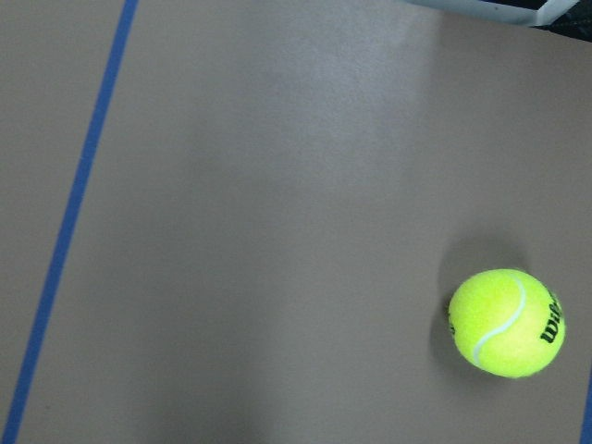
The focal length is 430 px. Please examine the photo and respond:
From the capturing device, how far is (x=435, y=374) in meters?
0.29

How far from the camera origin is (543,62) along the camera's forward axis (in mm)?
310

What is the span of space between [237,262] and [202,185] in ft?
0.19

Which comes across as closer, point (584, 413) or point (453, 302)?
point (453, 302)

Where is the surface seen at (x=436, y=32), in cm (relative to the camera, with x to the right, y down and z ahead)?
(10.1, -13.6, 30.9)

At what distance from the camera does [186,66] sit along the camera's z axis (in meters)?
0.30

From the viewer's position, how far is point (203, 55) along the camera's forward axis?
0.30m

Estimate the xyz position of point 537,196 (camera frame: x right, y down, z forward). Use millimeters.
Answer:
(171, -17, 301)

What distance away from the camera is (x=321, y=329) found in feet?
0.95

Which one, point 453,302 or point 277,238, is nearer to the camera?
point 453,302

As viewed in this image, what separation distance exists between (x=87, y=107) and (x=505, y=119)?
295 millimetres

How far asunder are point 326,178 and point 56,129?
190 mm

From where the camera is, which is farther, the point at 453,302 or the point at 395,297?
the point at 395,297

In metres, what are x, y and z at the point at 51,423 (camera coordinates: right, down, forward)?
(-0.161, 0.133, 0.279)

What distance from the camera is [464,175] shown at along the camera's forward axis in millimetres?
301

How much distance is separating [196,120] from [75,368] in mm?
185

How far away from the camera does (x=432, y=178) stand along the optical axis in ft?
0.98

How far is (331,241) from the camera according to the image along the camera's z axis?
0.967 ft

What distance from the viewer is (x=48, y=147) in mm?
293

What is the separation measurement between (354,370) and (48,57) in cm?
30.3

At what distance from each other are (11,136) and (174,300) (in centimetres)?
16.0
